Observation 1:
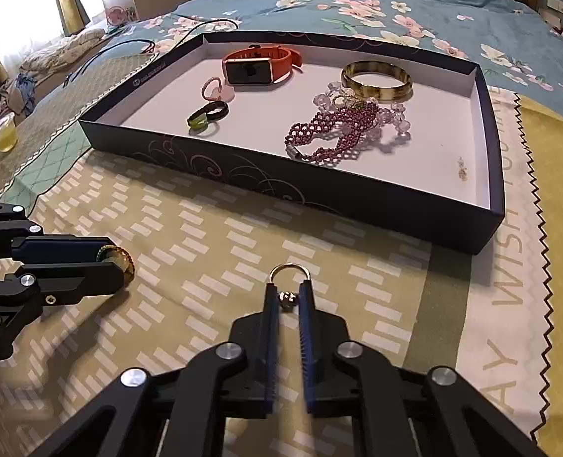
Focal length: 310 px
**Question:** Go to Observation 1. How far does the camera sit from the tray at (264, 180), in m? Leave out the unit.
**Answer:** 0.160

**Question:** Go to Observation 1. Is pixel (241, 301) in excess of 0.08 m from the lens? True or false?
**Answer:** True.

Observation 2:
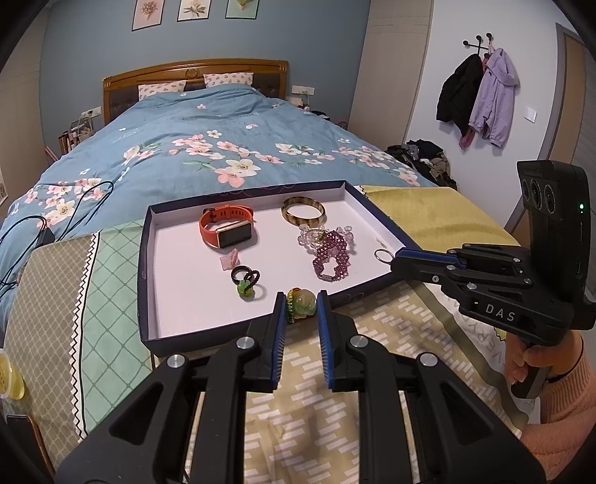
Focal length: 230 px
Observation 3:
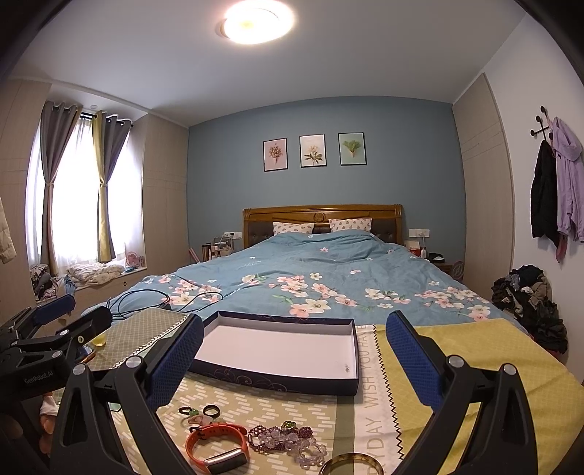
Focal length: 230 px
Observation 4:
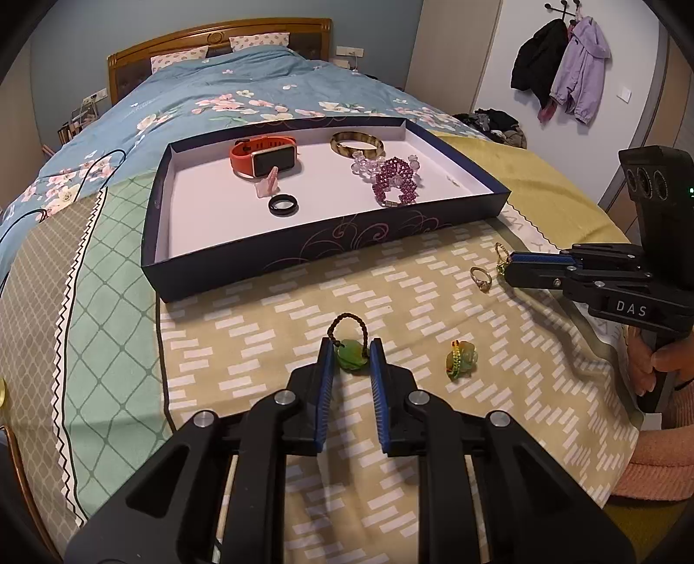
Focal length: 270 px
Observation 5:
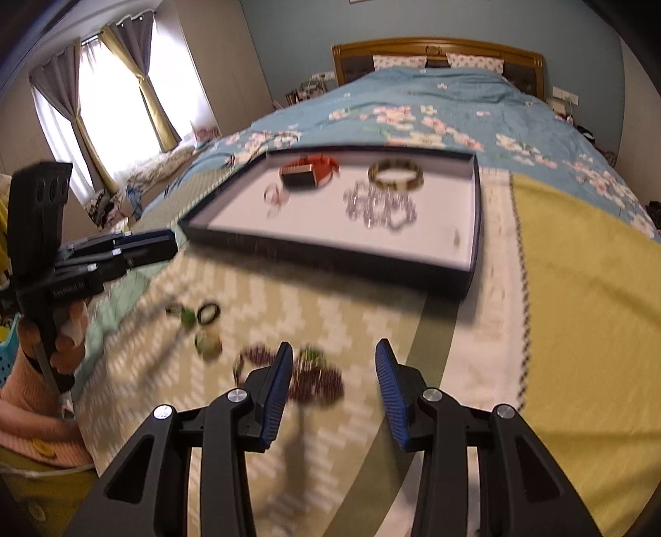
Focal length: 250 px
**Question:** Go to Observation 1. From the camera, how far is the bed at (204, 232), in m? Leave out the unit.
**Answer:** 0.160

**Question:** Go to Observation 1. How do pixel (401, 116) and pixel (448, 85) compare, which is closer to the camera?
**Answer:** pixel (401, 116)

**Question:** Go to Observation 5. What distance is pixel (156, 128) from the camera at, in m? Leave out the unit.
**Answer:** 1.663

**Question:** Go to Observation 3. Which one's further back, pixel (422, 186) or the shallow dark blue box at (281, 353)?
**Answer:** pixel (422, 186)

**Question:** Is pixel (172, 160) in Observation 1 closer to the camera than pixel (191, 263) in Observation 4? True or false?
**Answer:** False.

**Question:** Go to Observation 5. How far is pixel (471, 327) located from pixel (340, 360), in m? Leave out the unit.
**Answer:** 0.083

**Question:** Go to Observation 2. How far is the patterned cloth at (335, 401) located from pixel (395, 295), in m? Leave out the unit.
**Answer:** 0.135

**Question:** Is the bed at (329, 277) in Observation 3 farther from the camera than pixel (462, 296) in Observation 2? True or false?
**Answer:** True.

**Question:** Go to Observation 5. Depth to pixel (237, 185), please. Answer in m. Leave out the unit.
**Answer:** 0.319

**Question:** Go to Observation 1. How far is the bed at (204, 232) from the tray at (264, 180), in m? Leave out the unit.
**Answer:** 0.042

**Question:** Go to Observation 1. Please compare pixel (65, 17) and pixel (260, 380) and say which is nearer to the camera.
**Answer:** pixel (260, 380)

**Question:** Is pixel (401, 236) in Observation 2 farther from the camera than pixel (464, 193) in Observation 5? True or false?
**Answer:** True.

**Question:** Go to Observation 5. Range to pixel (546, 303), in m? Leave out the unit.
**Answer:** 0.131

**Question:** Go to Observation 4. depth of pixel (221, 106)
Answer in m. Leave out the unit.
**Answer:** 0.501

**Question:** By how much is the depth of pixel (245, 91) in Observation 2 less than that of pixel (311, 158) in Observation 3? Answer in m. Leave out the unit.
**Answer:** 0.878

